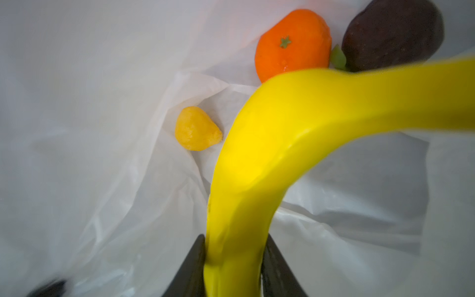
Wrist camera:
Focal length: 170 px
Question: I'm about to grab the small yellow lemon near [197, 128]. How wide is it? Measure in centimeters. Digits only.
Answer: 4.8

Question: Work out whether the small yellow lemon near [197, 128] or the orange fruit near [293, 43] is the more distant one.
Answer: small yellow lemon

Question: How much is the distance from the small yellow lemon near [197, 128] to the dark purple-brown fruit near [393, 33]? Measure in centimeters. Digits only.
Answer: 18.7

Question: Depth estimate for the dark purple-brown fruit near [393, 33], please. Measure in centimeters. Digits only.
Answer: 11.9

